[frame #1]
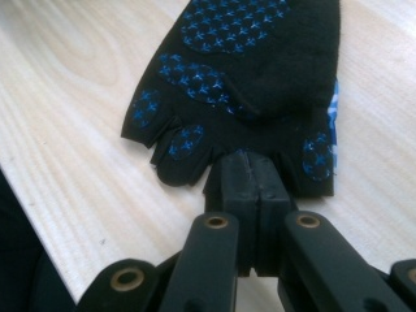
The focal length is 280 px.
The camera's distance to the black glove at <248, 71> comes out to 125 mm.
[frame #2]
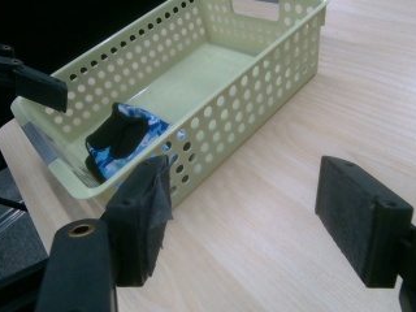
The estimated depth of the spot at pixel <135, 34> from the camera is 363 mm.
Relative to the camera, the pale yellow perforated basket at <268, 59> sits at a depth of 248 mm.
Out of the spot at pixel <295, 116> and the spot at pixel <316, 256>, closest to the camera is the spot at pixel <316, 256>.
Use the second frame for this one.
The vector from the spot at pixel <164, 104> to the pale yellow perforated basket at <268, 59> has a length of 165 mm.
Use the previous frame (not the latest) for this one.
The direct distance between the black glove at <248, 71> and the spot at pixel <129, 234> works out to 85 mm.
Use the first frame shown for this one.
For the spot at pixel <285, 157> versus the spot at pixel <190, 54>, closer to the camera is the spot at pixel <285, 157>.
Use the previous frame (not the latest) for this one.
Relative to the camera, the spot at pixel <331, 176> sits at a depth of 108 mm.
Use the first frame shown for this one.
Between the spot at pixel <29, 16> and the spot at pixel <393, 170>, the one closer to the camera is the spot at pixel <393, 170>.
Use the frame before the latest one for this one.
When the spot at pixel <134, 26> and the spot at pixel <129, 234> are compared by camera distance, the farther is the spot at pixel <134, 26>.
